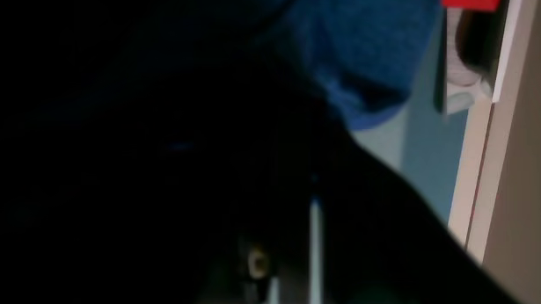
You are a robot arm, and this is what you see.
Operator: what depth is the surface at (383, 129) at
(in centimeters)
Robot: 24.0 centimeters.
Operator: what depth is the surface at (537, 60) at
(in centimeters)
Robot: 38.5 centimeters.
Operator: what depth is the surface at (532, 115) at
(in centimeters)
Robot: 39.8 centimeters.
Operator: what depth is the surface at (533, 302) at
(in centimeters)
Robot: 44.0 centimeters.
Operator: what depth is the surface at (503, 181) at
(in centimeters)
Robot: 42.9 centimeters.
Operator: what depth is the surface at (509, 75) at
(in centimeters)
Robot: 37.5 centimeters.
